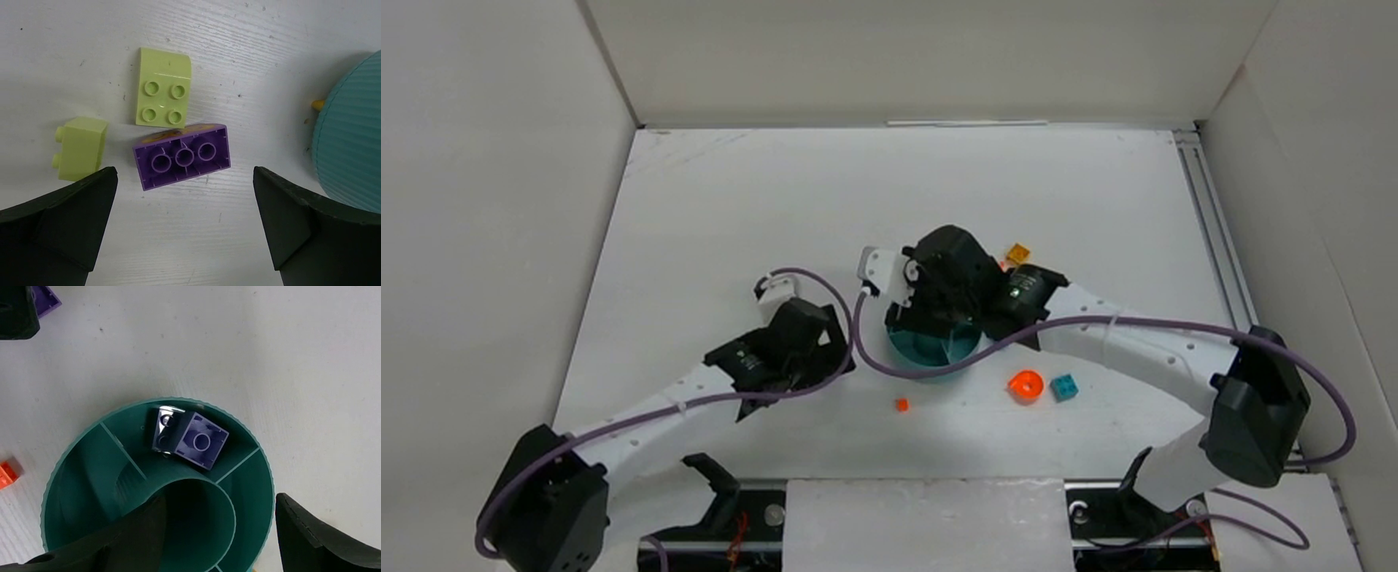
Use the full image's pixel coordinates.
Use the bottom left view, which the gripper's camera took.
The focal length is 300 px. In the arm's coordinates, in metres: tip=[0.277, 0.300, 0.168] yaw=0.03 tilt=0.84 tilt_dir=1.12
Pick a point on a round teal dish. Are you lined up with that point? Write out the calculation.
Round teal dish: pixel (71, 467)
Where the gripper would land if lowered straight down: (156, 463)
Gap right in the picture ≈ -0.069 m
Gap up in the picture ≈ 0.007 m
Picture right, in the arm's axes = (cos(yaw), sin(yaw)) = (cos(0.03), sin(0.03)) = (1.000, 0.030)
Picture up, in the arm's axes = (-sin(yaw), cos(yaw)) = (-0.030, 1.000)
Move = gap right * picture right + gap up * picture up = -0.069 * (1.000, 0.030) + 0.007 * (-0.030, 1.000) = (-0.069, 0.005) m
New position = tip + move = (0.277, 0.300) + (-0.069, 0.005) = (0.208, 0.305) m
Distance to move = sqrt((-0.069)^2 + 0.005^2) = 0.069 m
Lined up (within 0.02 m)? 0.069 >= 0.02, so no
